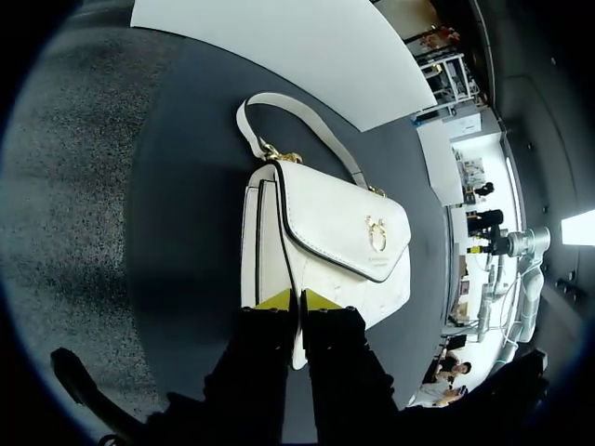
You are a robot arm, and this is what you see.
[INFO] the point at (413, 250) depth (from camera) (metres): 0.416
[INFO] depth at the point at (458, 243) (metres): 1.384
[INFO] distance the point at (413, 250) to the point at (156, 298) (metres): 0.492
